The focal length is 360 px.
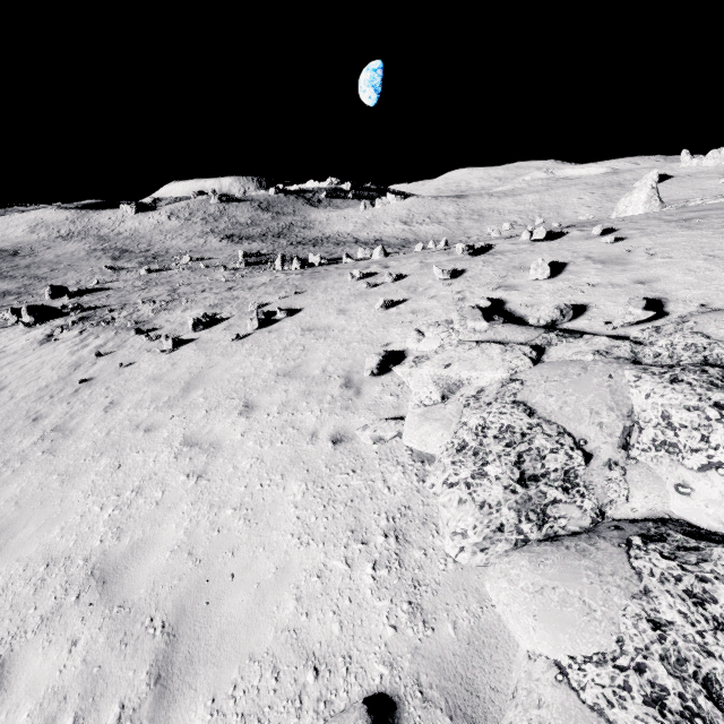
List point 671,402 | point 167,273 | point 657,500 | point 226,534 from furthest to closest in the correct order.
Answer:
point 167,273 > point 226,534 > point 671,402 > point 657,500

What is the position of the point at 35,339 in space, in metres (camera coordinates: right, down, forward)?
(-15.40, -1.04, 17.08)

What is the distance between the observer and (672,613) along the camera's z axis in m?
2.31

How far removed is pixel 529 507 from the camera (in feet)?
10.6

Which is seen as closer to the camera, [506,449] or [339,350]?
[506,449]

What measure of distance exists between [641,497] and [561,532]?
759 millimetres

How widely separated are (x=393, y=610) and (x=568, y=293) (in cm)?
625

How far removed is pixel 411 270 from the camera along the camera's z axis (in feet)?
37.9

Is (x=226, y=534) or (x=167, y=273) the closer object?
(x=226, y=534)

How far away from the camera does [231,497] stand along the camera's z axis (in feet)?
15.8

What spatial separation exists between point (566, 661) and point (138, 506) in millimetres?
5377

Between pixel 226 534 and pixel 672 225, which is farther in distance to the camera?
pixel 672 225

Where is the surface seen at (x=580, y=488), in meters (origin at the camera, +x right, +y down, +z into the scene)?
(1.99, 1.15, 3.29)

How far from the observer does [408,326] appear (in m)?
7.70

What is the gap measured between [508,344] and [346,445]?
8.73ft

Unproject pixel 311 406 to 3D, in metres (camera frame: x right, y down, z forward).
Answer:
(-0.84, 0.75, 6.07)

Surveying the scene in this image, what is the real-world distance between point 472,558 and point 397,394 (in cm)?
281

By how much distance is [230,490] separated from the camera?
494 cm

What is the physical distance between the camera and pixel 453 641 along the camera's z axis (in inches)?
110

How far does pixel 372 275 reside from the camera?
12.6 metres

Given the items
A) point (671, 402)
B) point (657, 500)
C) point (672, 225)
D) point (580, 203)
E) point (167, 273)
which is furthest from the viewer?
point (580, 203)

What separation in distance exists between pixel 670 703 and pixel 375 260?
18.6 m

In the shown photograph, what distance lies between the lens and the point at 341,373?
22.2 ft
